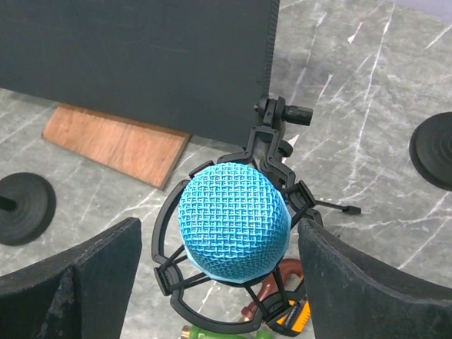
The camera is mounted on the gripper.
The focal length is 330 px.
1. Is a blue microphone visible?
yes
